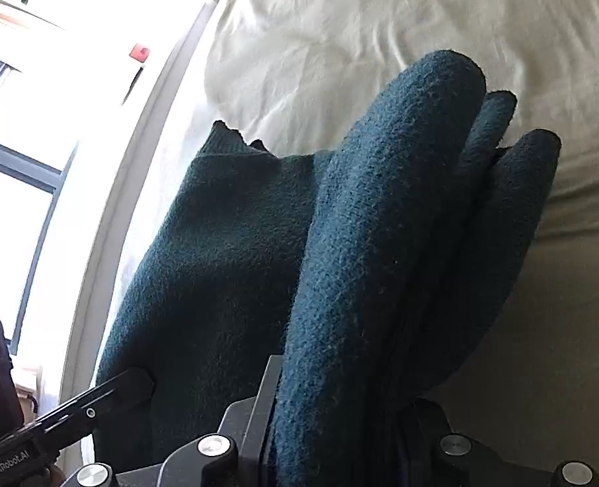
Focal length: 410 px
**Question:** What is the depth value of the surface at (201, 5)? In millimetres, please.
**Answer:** 1687

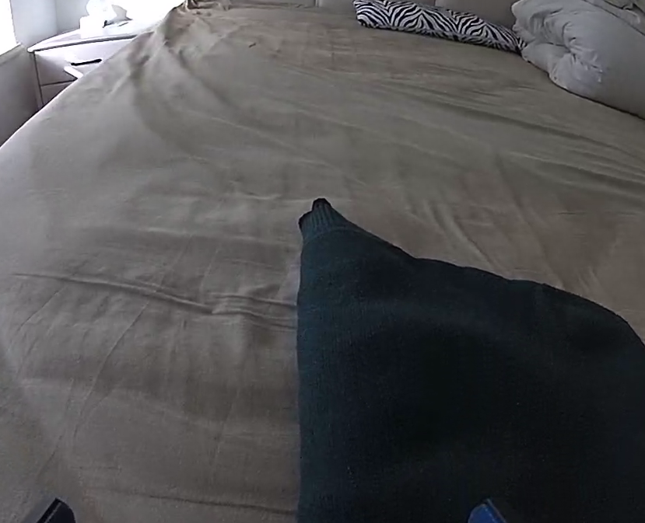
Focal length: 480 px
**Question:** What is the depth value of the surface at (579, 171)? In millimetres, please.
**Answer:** 645

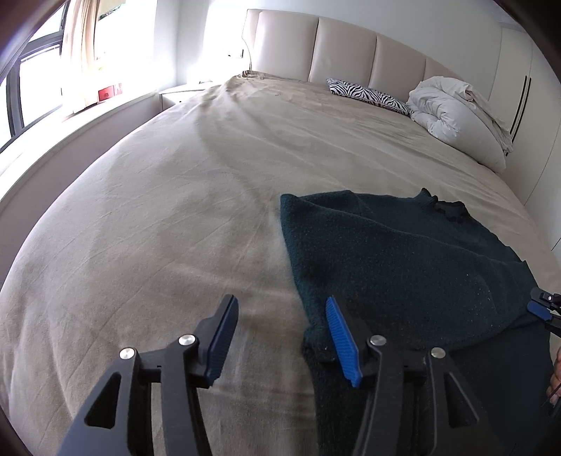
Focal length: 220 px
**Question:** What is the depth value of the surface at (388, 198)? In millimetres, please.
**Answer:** 253

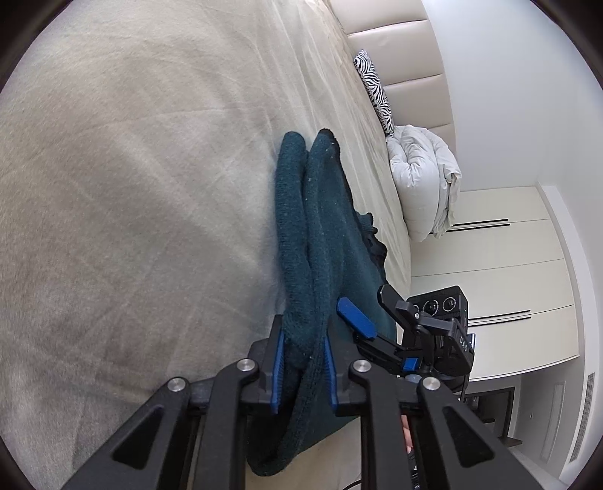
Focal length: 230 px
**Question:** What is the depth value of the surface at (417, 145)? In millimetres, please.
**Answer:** 1126

